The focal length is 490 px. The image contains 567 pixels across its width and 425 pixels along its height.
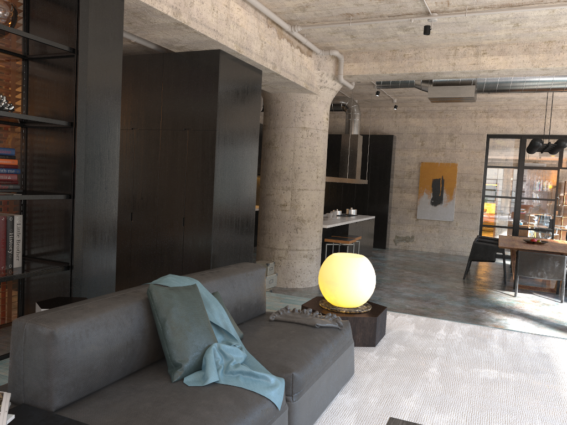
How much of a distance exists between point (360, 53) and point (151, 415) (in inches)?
260

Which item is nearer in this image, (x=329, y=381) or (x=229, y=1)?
(x=329, y=381)

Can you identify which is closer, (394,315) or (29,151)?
(29,151)

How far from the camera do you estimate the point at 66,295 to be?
12.0ft

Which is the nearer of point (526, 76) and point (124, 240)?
point (124, 240)

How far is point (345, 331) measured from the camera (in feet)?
9.86

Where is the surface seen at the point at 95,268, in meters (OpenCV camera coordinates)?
(-1.42, 0.42, 3.71)

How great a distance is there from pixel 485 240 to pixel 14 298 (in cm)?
847

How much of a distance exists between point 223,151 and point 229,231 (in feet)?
3.01

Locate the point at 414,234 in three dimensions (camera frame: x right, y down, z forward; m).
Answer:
(3.50, 0.58, 13.11)

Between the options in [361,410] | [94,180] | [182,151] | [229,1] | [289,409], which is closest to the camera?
[289,409]

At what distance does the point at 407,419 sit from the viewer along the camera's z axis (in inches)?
102

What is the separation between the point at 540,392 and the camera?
9.94 ft

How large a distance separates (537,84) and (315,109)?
3.23 meters

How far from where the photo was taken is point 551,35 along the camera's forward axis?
6.12m

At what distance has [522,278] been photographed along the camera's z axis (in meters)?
9.68

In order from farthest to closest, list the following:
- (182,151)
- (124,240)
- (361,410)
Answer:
(124,240), (182,151), (361,410)

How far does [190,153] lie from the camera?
5.35 m

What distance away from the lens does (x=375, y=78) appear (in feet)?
24.9

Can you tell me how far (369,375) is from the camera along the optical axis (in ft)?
10.4

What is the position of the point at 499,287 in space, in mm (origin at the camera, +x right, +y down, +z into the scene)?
(3814, 1323, 8660)

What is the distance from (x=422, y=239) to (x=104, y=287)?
10.5m

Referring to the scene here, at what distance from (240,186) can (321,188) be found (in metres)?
2.39
